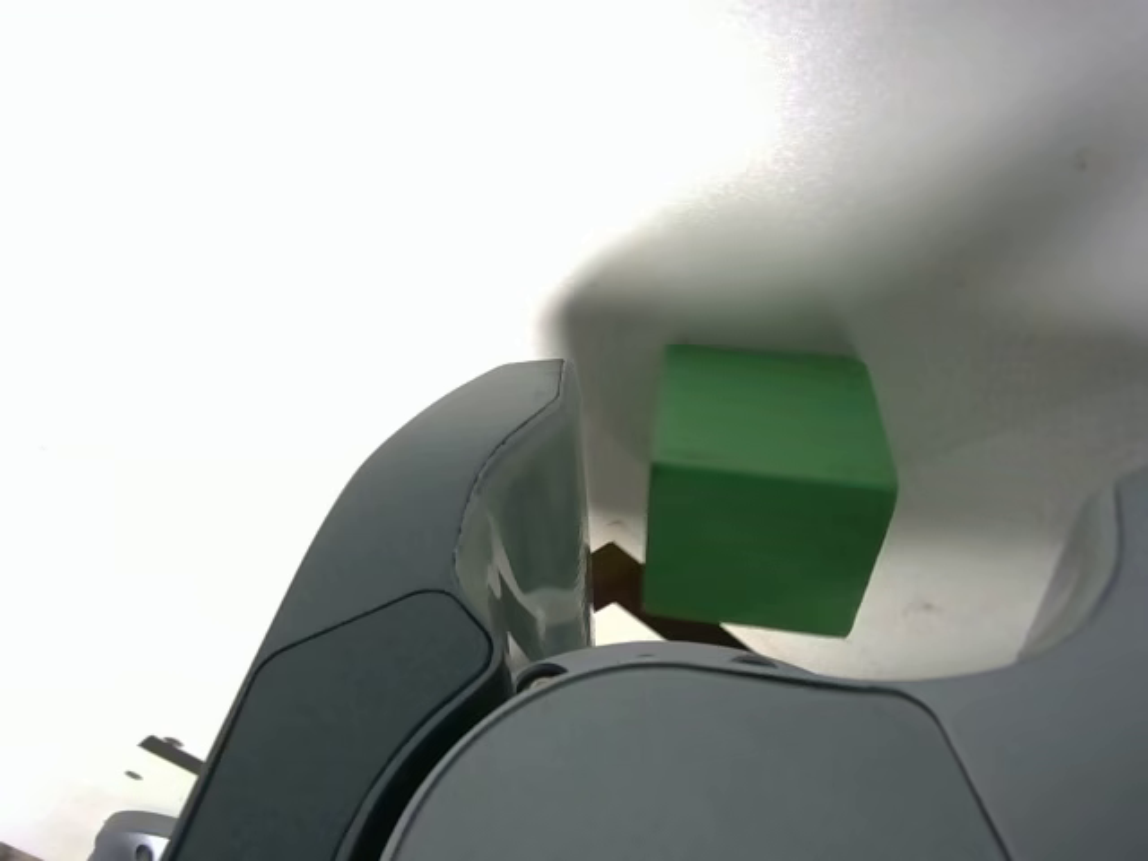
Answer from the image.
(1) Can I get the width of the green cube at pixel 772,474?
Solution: 3.9 centimeters
